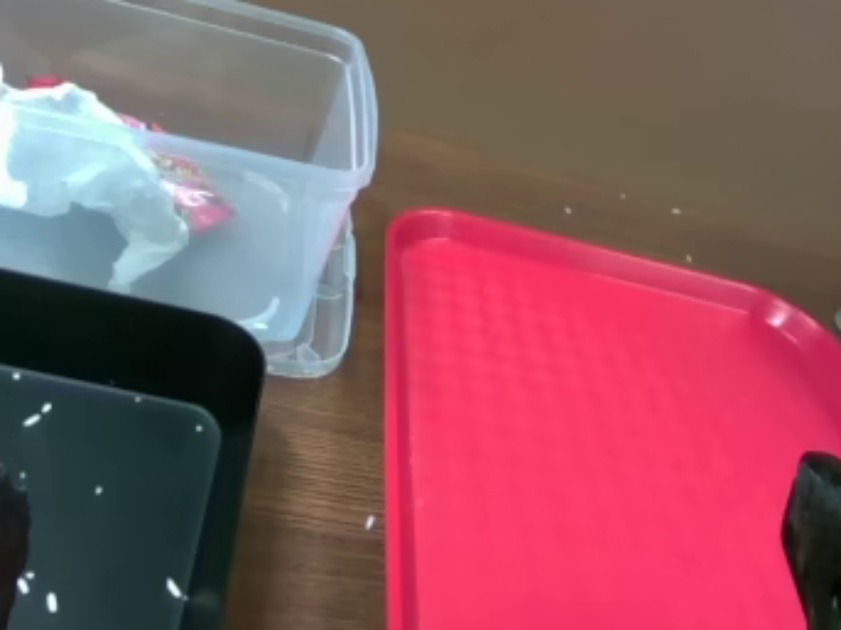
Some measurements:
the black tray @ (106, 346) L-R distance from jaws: Left by 117mm.
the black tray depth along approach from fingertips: 185mm.
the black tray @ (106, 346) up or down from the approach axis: Down.
